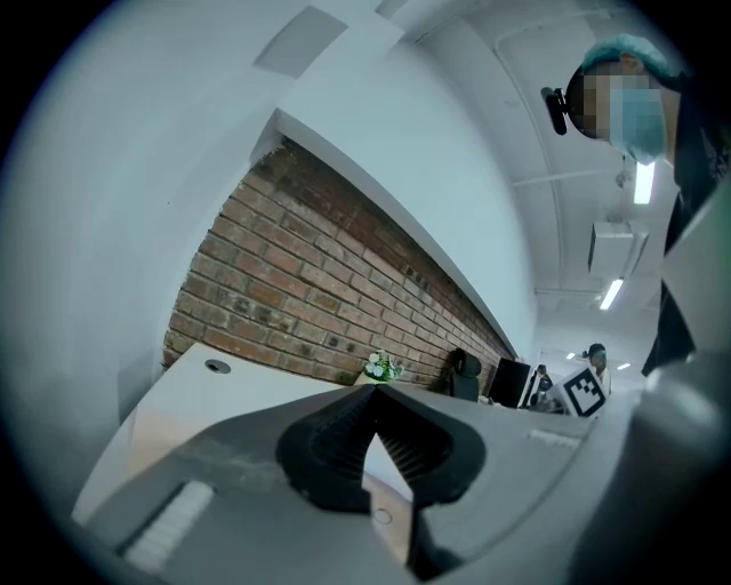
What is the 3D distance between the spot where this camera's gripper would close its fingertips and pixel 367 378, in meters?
0.55

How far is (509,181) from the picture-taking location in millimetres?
1209

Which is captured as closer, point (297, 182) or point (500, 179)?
point (297, 182)

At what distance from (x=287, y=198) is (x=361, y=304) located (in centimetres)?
44.7

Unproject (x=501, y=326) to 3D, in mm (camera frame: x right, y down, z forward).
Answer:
(1123, 257, 1244)

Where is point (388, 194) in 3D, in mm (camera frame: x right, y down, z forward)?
(64, -331, 516)

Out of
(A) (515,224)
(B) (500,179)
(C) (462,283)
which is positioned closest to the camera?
(C) (462,283)

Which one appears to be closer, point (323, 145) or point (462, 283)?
point (323, 145)

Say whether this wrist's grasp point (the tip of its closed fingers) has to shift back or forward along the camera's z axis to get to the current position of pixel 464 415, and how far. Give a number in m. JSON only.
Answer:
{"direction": "back", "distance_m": 0.048}

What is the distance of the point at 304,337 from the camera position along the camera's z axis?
0.54 metres

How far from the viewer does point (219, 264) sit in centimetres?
38.7

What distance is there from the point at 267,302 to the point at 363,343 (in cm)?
38.1

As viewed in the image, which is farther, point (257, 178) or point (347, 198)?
point (347, 198)

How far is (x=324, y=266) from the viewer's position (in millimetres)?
562

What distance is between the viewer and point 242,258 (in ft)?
1.38

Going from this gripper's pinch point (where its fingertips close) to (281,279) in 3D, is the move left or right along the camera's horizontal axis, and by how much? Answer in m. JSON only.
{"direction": "left", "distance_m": 0.272}

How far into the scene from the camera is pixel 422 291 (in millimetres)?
834

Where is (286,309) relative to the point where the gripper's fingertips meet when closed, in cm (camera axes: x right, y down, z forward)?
(-26.3, -1.3, 39.1)

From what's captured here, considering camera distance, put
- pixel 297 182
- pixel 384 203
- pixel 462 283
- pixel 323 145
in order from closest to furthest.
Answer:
pixel 323 145, pixel 297 182, pixel 384 203, pixel 462 283

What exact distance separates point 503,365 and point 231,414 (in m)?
2.16

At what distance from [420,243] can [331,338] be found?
537mm

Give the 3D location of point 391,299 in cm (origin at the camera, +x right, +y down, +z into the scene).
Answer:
(9.4, 1.7, 72.9)

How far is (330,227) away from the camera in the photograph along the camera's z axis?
0.56 metres

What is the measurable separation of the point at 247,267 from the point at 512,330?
7.061 ft

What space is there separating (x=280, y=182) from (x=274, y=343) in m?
0.51

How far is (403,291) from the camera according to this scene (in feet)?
2.51

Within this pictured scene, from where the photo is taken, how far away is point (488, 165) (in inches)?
36.16
